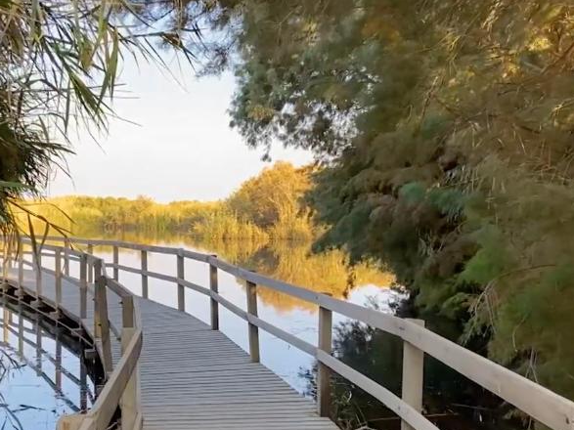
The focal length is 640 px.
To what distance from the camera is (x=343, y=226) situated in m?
10.4

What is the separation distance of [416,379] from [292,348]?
6187 mm

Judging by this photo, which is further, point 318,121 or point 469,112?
point 318,121

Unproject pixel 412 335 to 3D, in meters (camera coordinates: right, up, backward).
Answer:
(0.54, -0.53, -2.91)

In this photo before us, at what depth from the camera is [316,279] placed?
1709 cm

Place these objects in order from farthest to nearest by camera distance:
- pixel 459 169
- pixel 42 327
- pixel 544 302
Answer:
pixel 42 327
pixel 459 169
pixel 544 302

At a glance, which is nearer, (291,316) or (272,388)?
(272,388)

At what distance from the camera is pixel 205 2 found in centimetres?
427

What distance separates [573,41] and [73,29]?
2.69 meters

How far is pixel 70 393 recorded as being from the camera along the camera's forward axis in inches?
269

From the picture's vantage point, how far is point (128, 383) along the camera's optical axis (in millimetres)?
2805

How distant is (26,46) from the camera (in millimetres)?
2194

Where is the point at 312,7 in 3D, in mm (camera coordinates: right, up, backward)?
(154, 1334, -4230)

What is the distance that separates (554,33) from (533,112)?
23.9 inches

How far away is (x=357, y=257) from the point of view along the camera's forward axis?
1098 centimetres

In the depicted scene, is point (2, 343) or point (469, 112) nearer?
point (2, 343)

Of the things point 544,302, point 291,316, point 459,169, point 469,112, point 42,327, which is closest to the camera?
point 544,302

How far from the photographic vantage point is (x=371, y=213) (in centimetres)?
968

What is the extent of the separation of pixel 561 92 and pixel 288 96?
7.54 metres

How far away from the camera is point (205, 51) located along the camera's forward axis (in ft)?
13.5

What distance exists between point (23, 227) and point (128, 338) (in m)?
0.70

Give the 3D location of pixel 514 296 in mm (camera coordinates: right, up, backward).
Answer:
(1352, -492, -4039)

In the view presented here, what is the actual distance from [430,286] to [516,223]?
5.53 m
